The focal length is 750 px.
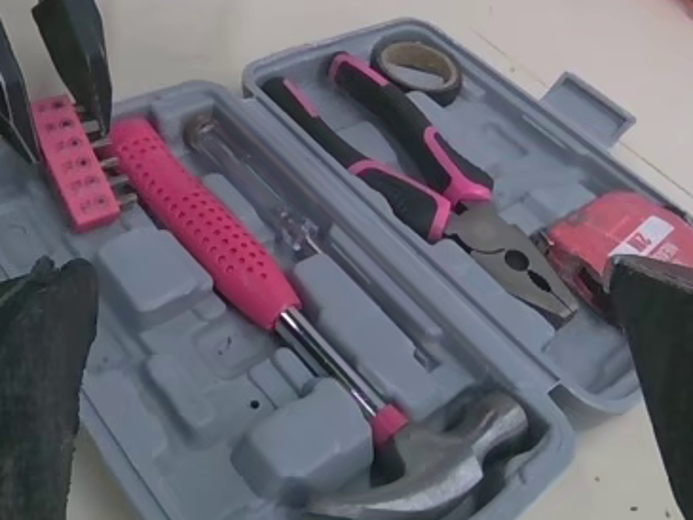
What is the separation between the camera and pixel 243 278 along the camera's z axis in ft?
0.78

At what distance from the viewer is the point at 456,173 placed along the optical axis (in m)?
0.29

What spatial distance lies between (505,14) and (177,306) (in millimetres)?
299

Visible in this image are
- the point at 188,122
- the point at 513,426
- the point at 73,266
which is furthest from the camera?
the point at 188,122

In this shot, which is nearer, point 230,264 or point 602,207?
point 230,264

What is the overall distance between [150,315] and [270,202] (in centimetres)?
6.8

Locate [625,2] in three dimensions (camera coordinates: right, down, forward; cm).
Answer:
(18.3, -16.9, 48.7)

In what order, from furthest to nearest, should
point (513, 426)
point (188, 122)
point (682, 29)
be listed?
point (682, 29)
point (188, 122)
point (513, 426)

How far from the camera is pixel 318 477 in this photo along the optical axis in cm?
20.0

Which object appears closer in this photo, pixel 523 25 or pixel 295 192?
pixel 295 192

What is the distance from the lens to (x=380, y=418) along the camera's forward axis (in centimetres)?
21.6

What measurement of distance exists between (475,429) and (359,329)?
4.5 cm

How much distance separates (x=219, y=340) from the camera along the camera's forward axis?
226mm

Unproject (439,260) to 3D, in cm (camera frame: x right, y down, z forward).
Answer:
(3.1, 0.0, 26.0)

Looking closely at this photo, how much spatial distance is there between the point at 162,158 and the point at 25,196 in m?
0.05

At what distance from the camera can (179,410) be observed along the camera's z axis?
20.6 cm

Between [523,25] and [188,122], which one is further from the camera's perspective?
[523,25]

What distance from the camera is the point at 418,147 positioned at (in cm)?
30.0

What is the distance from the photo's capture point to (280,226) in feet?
0.85

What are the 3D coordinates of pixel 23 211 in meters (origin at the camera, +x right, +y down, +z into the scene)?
(-0.108, -0.016, 0.243)

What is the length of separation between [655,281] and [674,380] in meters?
0.01

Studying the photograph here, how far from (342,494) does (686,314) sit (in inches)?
5.32

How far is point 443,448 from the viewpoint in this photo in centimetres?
21.3
